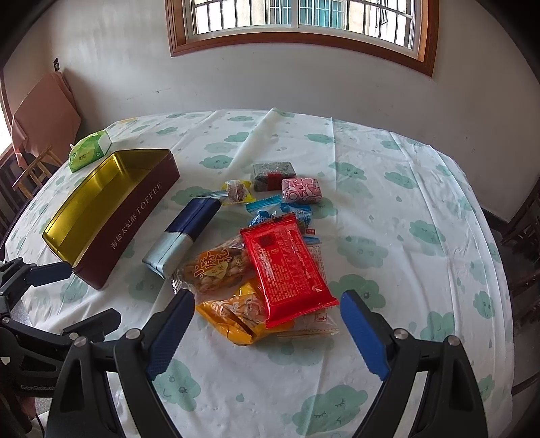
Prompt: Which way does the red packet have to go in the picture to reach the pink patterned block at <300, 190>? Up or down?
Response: up

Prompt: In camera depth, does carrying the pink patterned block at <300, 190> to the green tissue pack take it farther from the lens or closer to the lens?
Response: farther

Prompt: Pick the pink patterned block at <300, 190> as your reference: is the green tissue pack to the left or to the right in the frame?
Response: left

